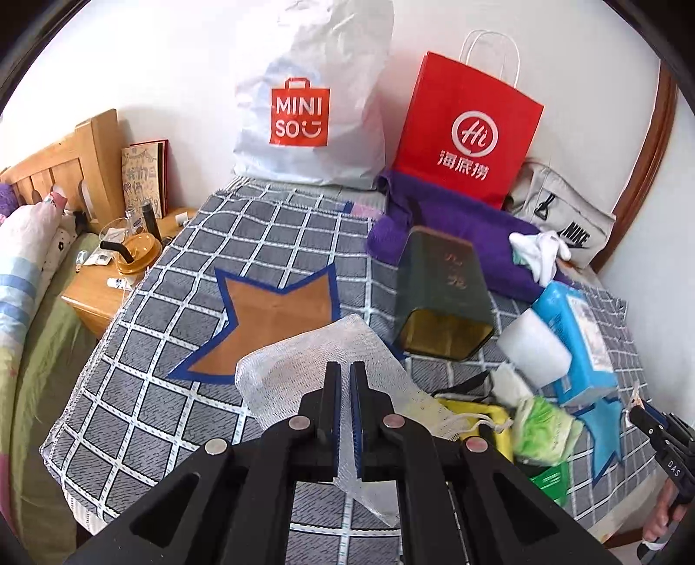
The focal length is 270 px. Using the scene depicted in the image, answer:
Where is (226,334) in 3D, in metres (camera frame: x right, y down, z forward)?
(-0.101, 0.028, 0.215)

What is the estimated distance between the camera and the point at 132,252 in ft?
0.99

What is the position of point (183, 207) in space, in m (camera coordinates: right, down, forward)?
(-0.449, -0.267, 0.619)

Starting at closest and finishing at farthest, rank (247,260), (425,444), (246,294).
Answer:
(425,444)
(246,294)
(247,260)

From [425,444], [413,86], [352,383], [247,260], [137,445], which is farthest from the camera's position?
[413,86]

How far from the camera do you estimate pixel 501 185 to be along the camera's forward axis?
0.41 meters

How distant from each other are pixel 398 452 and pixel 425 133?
0.46 m

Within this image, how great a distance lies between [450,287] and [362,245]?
137 millimetres

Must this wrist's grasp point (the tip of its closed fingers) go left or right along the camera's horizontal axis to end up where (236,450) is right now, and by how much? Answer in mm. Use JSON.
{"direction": "left", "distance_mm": 33}

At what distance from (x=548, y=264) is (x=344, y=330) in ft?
1.22

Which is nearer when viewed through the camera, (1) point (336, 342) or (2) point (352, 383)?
(2) point (352, 383)

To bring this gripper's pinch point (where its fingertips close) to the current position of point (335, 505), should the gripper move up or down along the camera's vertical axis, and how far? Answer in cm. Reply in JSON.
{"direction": "down", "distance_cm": 10.5}

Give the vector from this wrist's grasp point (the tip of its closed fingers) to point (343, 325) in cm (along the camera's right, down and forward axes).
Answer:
(0.0, -2.1, 3.1)

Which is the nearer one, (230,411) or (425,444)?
(425,444)

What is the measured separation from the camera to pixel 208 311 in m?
0.22

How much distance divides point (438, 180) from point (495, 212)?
0.13 meters

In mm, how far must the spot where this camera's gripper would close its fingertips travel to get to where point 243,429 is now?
100

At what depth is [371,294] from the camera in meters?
0.27

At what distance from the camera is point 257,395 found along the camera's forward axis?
123mm

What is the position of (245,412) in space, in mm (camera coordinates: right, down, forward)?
(-73, 82, 178)

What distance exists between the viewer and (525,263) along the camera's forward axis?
1.209ft

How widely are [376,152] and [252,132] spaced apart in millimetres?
199

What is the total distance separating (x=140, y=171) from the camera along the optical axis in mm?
485

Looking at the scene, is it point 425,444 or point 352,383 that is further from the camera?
point 352,383

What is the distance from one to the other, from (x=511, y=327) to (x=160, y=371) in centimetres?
33.4

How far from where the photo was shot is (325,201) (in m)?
0.38

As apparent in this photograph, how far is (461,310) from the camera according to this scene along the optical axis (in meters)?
0.20
